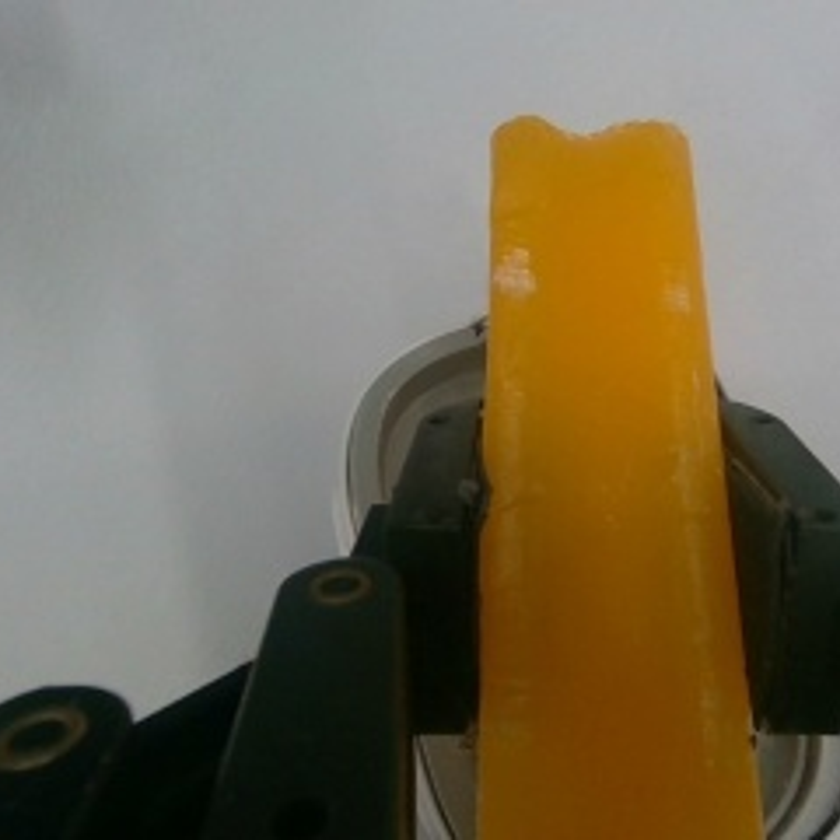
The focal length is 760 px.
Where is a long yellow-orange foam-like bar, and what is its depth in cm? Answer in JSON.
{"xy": [617, 757], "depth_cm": 7.6}
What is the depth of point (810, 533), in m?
0.073
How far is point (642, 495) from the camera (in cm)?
8.5
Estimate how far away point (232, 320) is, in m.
0.229
